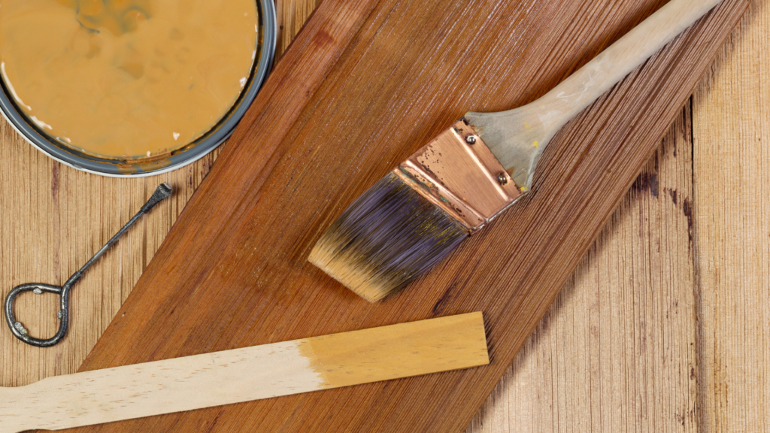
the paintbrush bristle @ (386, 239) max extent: 6.9 cm
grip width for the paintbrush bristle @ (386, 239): 4.9 cm
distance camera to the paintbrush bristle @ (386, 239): 26.8 cm
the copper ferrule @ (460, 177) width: 5.2 cm
